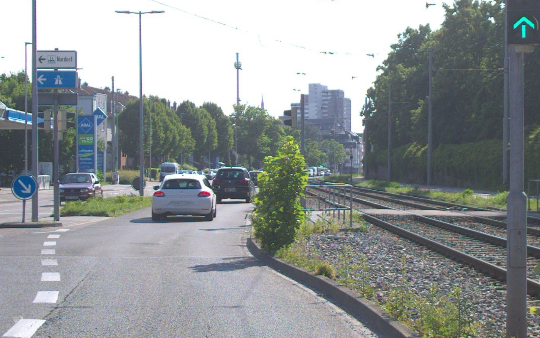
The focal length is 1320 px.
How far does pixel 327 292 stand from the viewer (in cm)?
1637

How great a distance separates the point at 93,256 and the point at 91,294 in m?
7.26

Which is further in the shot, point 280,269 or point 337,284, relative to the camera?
point 280,269

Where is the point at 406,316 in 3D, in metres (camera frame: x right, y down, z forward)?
(1.27, 1.35, 12.23)

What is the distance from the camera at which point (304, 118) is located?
36.9 m

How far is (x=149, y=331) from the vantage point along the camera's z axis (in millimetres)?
12585

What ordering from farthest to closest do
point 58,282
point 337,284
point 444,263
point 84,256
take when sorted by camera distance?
point 84,256 > point 444,263 > point 58,282 > point 337,284

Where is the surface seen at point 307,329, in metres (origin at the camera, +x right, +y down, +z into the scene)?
(0.36, 1.55, 12.79)

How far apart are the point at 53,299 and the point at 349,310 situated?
359 cm

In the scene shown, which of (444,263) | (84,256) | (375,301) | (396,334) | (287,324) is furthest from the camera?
(84,256)

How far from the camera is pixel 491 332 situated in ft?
37.3

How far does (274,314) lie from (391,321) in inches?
82.8

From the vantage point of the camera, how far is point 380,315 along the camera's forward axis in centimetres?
1293

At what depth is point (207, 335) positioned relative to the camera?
12226 millimetres

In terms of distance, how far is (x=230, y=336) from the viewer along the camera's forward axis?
39.8 ft

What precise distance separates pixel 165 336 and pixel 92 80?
83.3 ft

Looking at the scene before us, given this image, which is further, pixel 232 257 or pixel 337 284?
pixel 232 257

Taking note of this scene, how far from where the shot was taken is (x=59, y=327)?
41.8ft

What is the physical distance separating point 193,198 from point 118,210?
478 cm

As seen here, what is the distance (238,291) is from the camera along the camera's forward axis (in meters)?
16.5

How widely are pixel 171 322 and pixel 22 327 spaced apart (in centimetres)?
150

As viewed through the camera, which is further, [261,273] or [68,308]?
[261,273]

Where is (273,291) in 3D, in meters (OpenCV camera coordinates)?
(0.05, 1.54, 16.67)
